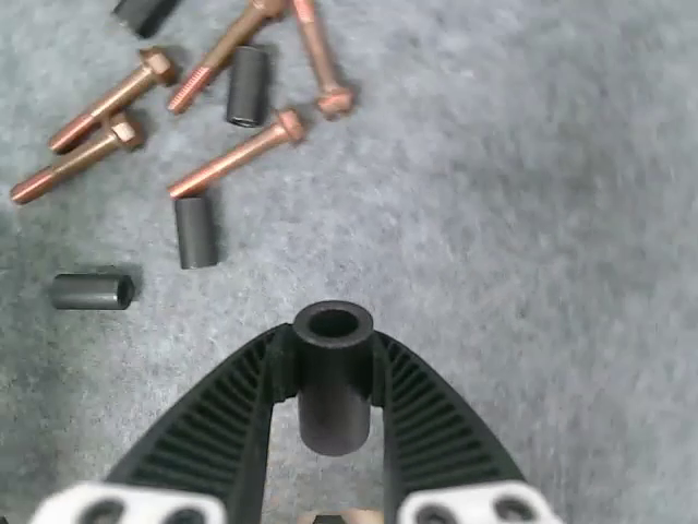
does the camera sit more than 600 mm from pixel (429, 318)
=> no
Please tell me the depth of pixel (157, 305) as seen from the camera. Reply in plain English.
=> 256 mm from the camera.
Depth reading at pixel (99, 343)? Reply in plain English.
=> Close to 259 mm.
Calculate the distance from pixel (99, 343) to pixel (157, 305). Reply in plain English.
=> 37 mm or so.
